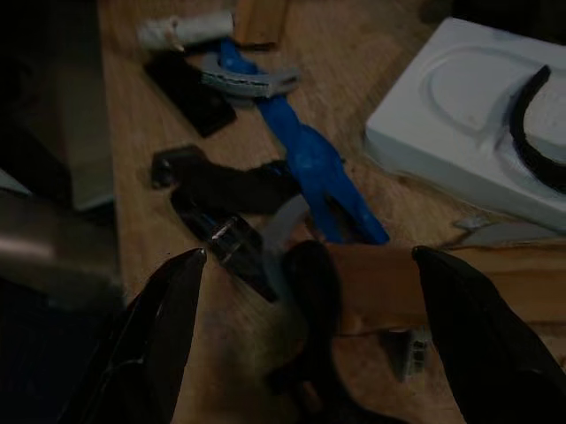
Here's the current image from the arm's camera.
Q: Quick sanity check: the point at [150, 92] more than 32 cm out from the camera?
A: no
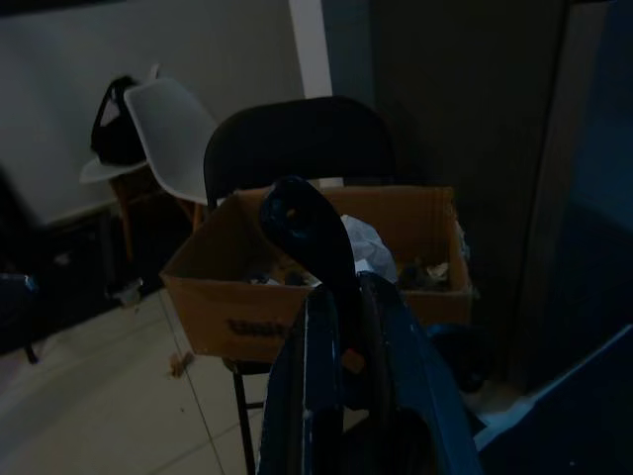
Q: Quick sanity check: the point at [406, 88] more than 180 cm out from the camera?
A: no
